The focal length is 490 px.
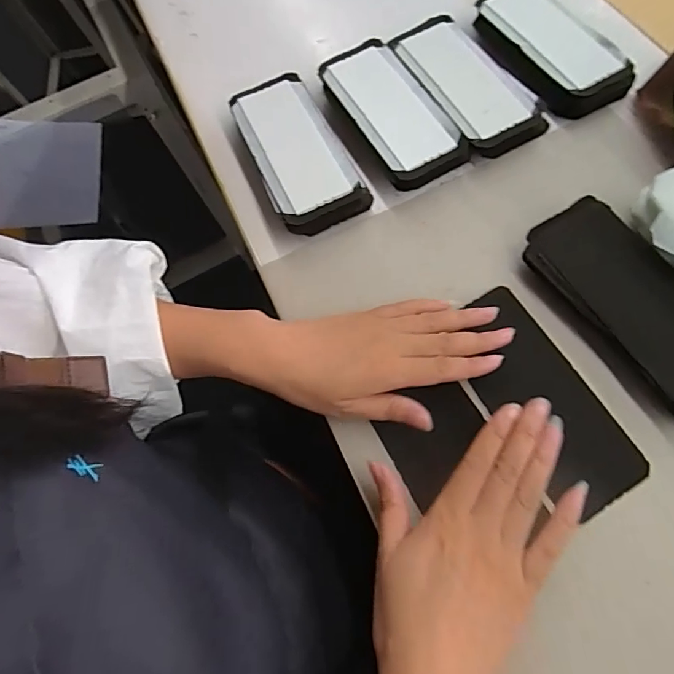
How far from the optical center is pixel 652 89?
1.367 ft

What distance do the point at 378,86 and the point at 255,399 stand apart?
0.346 meters

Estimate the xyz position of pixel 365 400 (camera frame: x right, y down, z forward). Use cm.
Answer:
(2.1, 4.2, 34.5)

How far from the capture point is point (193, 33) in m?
0.520

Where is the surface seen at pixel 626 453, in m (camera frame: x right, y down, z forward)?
(0.201, 0.078, 0.337)

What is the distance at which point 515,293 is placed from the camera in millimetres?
381

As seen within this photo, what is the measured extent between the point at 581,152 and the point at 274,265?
0.295 metres

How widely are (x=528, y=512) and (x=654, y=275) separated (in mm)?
204

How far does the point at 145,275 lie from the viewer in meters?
0.355

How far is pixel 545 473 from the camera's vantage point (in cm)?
31.3

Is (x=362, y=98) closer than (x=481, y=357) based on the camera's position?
No

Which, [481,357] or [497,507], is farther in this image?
[481,357]

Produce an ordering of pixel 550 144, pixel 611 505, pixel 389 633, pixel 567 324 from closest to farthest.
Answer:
pixel 389 633
pixel 611 505
pixel 567 324
pixel 550 144

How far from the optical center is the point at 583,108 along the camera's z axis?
0.416m

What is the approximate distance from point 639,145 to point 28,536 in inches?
19.84

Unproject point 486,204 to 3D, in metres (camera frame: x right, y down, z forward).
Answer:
(0.133, -0.118, 0.416)

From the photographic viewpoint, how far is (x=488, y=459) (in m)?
0.317

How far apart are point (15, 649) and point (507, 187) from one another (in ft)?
1.381

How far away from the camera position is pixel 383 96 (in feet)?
1.430

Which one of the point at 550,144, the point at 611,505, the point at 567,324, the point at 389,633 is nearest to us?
the point at 389,633

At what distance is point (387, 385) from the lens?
1.125 ft

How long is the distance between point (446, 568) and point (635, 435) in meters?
0.165

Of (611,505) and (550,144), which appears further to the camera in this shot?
(550,144)
